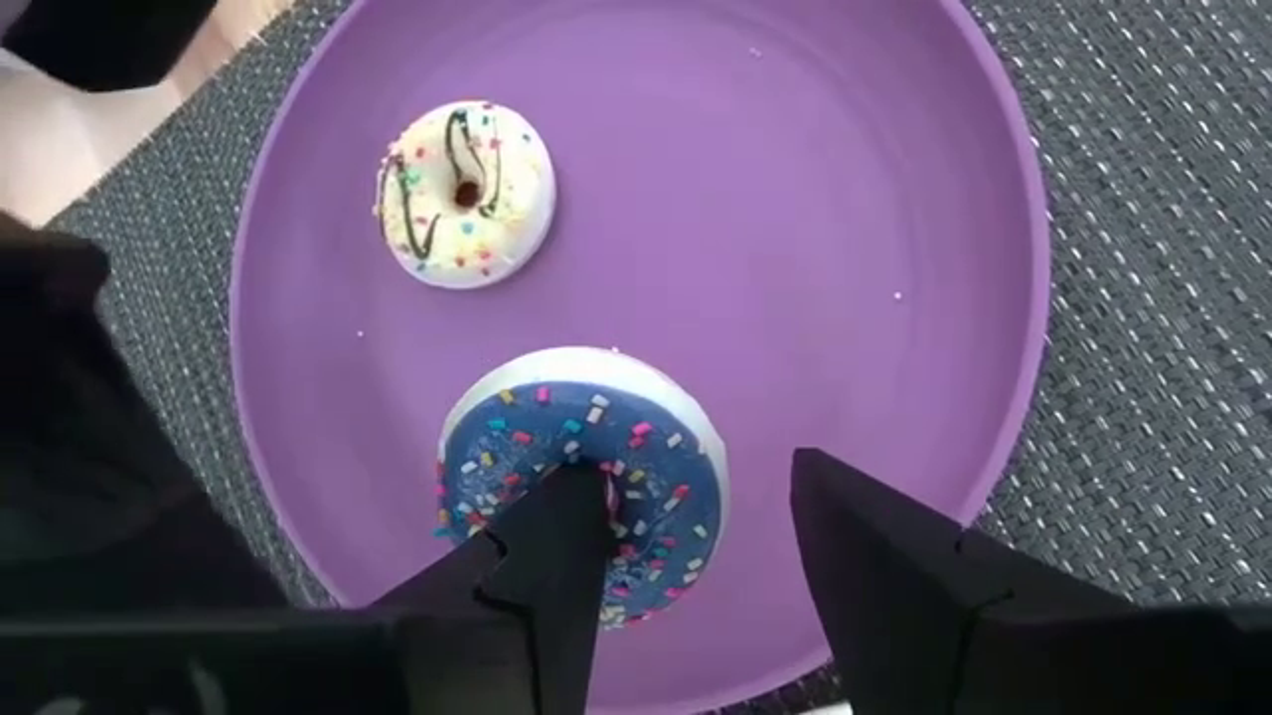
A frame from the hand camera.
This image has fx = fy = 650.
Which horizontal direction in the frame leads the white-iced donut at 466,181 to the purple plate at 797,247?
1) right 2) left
1
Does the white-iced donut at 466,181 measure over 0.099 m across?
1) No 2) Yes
1
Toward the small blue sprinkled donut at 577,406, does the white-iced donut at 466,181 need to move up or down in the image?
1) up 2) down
2
